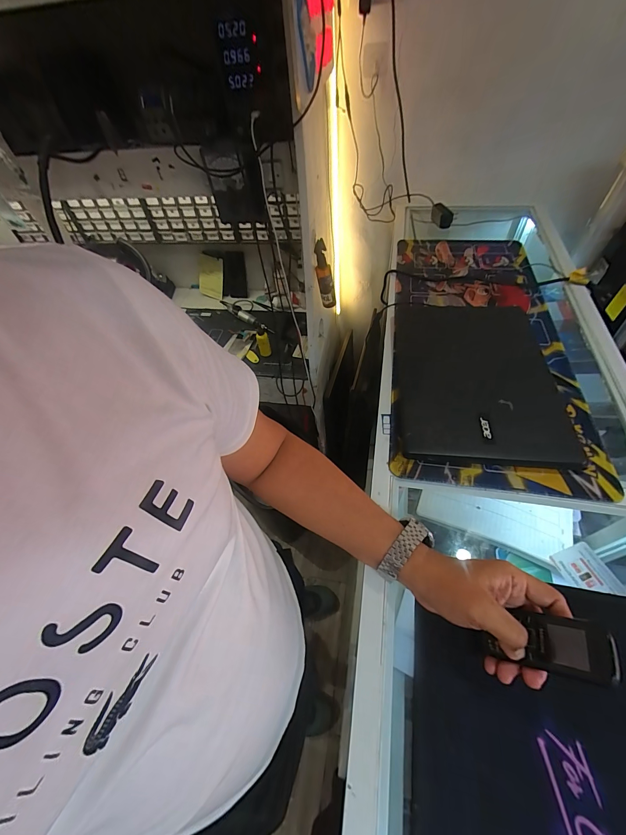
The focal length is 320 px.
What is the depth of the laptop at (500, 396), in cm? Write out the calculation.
Edges: (395, 431), (575, 431)
Physical span ≈ 30.6 cm
Span in pixels = 575 - 395 = 180 px
Distance from the camera = focal length · physical span / span in pixels = 320 · 30.6 / 180 = 54.4 cm
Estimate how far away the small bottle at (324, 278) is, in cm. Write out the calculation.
Edges: (317, 240), (331, 309)
Physical span ≈ 17.9 cm
Span in pixels = √((331 - 317)² + (309 - 240)²) = 70 px
Distance from the camera = focal length · physical span / span in pixels = 320 · 17.9 / 70 = 81.8 cm
